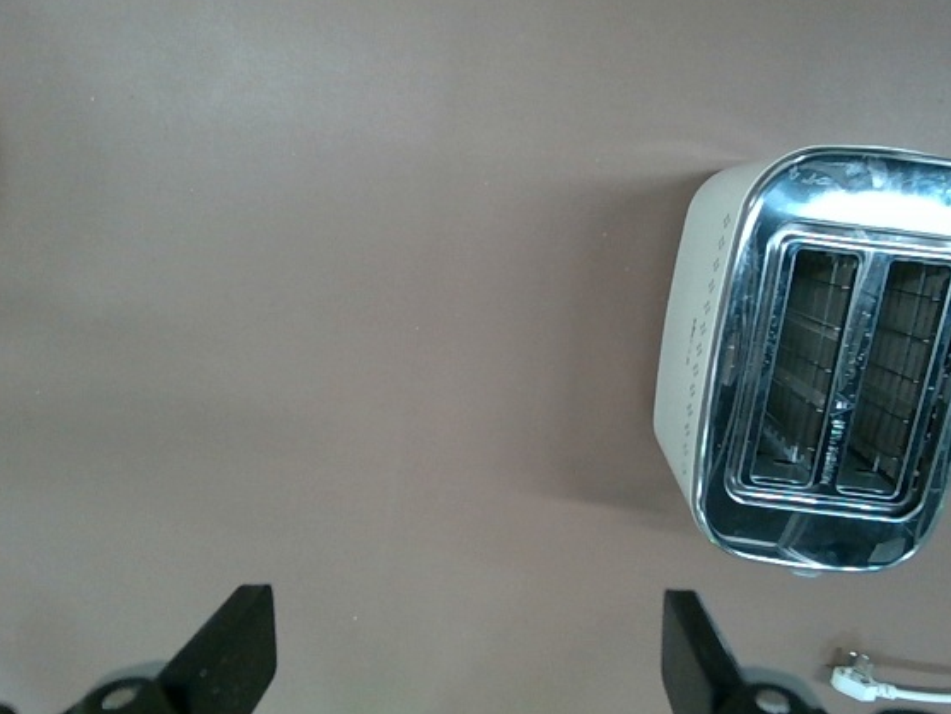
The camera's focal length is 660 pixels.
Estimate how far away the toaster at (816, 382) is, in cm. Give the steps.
Real span ≈ 24.5 cm
Edge pixels: (778, 562), (866, 148)
Span in pixels = √((866 − 778)² + (562 − 148)²) = 423 px
Distance = focal length × real span ÷ span in pixels = 660 × 24.5 ÷ 423 = 38.2 cm
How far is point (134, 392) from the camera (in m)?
0.588
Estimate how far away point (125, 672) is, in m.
0.651
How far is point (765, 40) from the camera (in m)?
0.508
